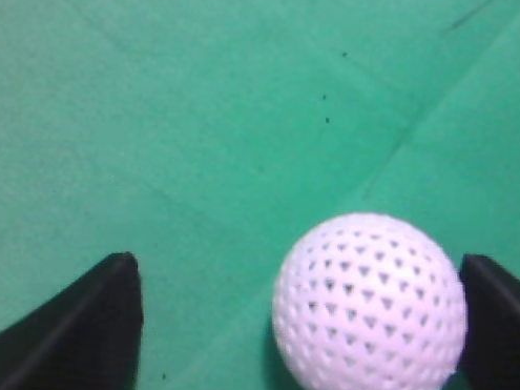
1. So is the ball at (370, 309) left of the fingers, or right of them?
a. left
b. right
b.
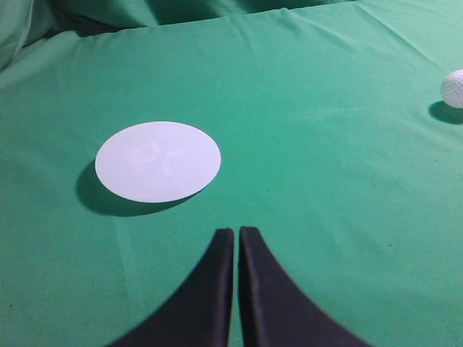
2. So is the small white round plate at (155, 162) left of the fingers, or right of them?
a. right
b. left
b.
